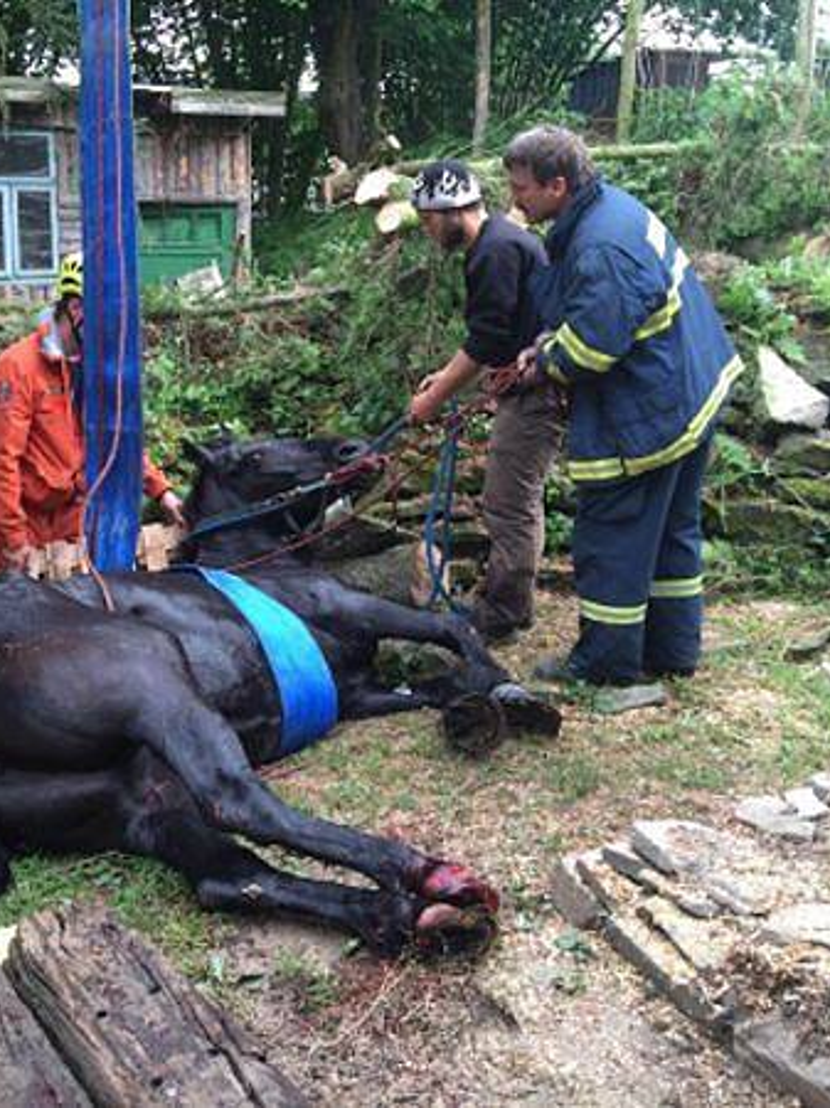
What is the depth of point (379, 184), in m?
7.402
